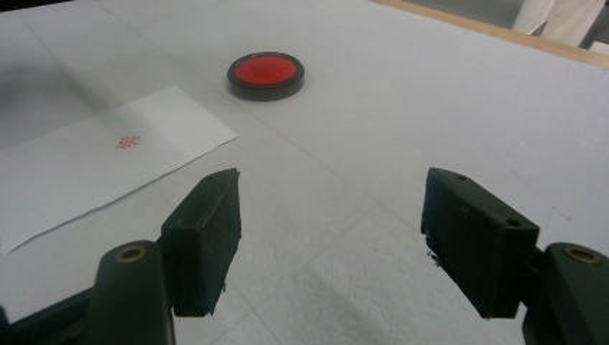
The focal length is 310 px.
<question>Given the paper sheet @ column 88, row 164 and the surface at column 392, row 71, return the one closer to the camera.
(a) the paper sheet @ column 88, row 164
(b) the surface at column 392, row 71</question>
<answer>a</answer>
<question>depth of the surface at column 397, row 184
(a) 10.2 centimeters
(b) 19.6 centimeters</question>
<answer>b</answer>
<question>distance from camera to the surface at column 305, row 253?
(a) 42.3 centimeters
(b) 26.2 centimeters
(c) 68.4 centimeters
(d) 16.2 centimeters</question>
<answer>d</answer>
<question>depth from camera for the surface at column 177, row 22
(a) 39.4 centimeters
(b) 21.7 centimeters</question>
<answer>a</answer>
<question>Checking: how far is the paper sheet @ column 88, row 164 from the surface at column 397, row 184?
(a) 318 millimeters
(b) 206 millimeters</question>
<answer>b</answer>
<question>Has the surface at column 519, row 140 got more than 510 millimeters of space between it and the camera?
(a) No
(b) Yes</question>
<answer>a</answer>
